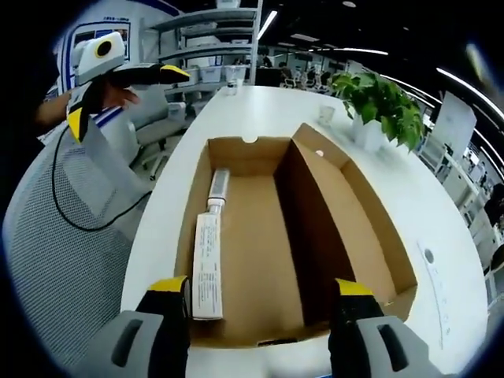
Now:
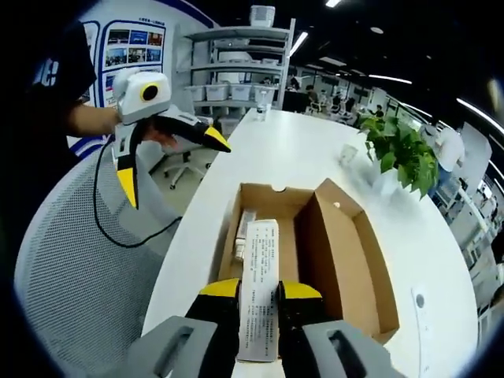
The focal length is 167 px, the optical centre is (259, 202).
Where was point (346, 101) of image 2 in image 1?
[321, 75]
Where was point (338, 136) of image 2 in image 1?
[314, 103]
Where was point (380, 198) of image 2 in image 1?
[366, 152]
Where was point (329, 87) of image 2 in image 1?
[303, 63]
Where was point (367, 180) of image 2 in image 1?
[349, 137]
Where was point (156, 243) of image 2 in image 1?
[125, 221]
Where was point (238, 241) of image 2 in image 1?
[211, 201]
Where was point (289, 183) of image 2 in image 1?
hidden
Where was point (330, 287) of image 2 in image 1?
[328, 236]
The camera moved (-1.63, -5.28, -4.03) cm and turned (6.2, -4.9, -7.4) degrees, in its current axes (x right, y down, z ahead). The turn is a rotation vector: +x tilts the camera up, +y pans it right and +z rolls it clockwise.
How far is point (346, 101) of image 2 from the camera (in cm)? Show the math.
Same point in image 1: (321, 75)
Lens distortion: too large to triangulate
Estimated depth ≈ 437.2 cm
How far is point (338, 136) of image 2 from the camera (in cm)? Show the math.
Same point in image 1: (314, 103)
Lens distortion: too large to triangulate
Estimated depth ≈ 101.0 cm
